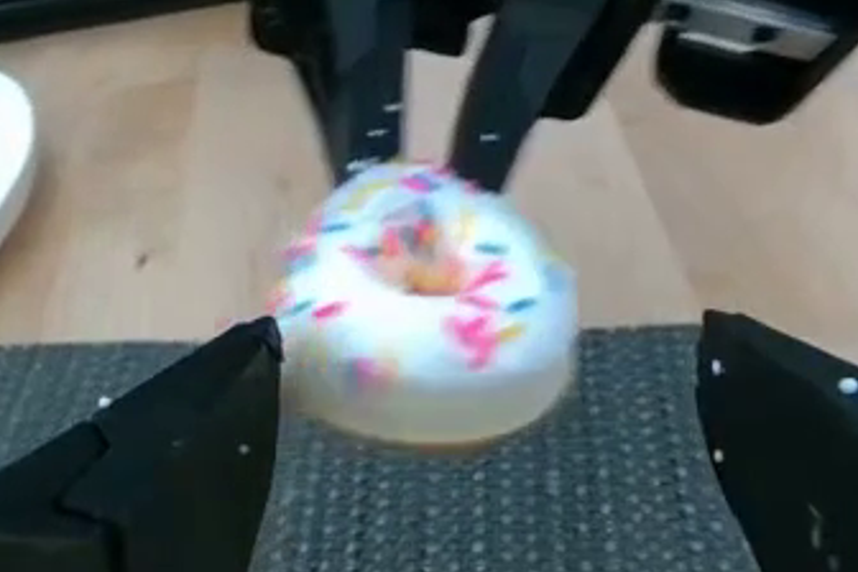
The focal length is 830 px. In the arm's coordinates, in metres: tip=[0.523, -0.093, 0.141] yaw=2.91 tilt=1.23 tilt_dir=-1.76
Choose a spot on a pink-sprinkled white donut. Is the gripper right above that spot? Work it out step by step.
Pink-sprinkled white donut: pixel (435, 366)
Where the gripper would land: (481, 337)
Error right in the image ≈ -0.005 m
Error up in the image ≈ -0.008 m
Image right, in the arm's axes = (cos(yaw), sin(yaw)) = (cos(2.91), sin(2.91)) = (-0.973, 0.230)
Image up, in the arm's axes = (-sin(yaw), cos(yaw)) = (-0.230, -0.973)
Move = error right * image right + error up * image up = -0.005 * (-0.973, 0.230) + (-0.008) * (-0.230, -0.973) = (0.007, 0.007) m
New position = tip + move = (0.523, -0.093) + (0.007, 0.007) = (0.530, -0.086) m
Length of the move = sqrt(0.007^2 + 0.007^2) = 0.010 m
Lined up (within 0.02 m)? 0.010 < 0.02, so yes
